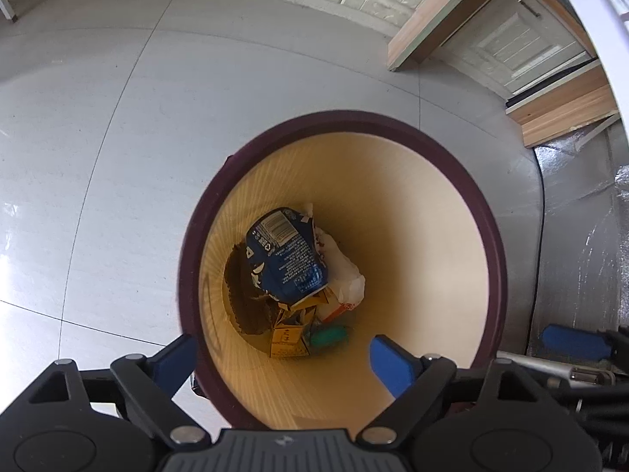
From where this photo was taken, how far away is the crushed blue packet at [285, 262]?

348 mm

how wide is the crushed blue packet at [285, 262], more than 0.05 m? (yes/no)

yes

